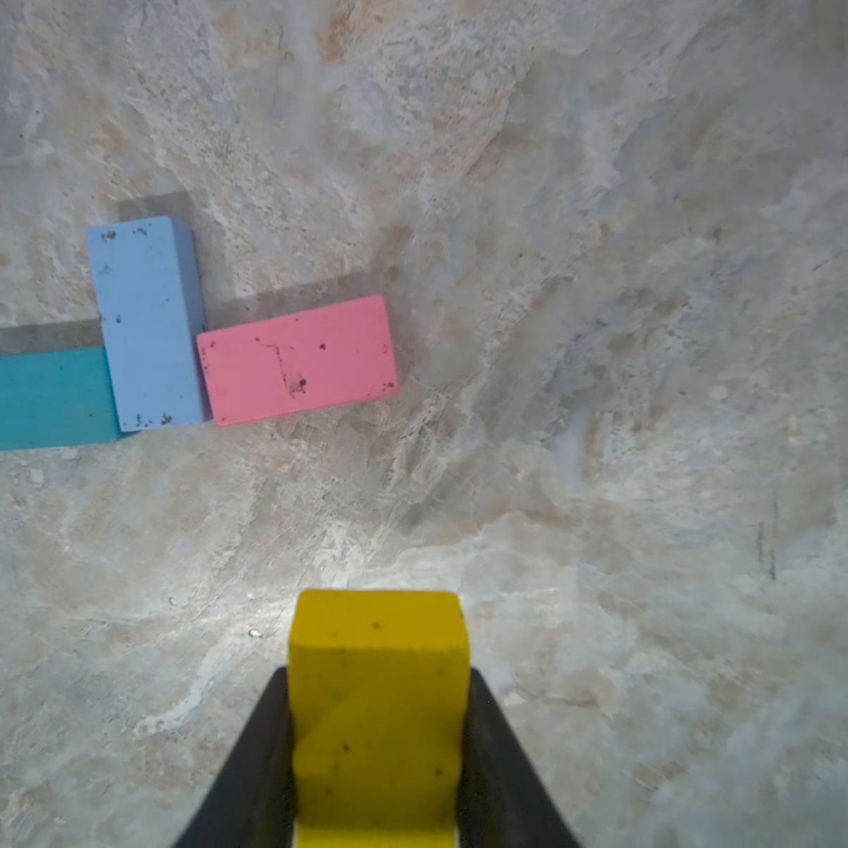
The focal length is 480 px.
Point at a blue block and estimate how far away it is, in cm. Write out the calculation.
Location: (140, 254)
Edge pixels: (103, 332), (203, 316)
Size in pixels = sqrt((203 - 103)^2 + (332 - 316)^2) = 101 px
Physical size: about 3.1 cm
Distance from the camera = focal length * physical size / size in pixels = 480 * 3.1 / 101 = 14.7 cm
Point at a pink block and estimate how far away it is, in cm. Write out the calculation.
Location: (310, 360)
Edge pixels: (206, 381), (392, 344)
Size in pixels = sqrt((392 - 206)^2 + (381 - 344)^2) = 190 px
Physical size: about 6.0 cm
Distance from the camera = focal length * physical size / size in pixels = 480 * 6.0 / 190 = 15.2 cm
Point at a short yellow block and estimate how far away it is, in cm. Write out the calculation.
Location: (377, 646)
Edge pixels: (293, 719), (463, 719)
Size in pixels = 463 - 293 = 170 px
Physical size: about 2.8 cm
Distance from the camera = focal length * physical size / size in pixels = 480 * 2.8 / 170 = 7.9 cm
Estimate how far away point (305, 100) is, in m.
0.15
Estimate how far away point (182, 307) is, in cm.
14.9
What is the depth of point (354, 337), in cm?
14.6
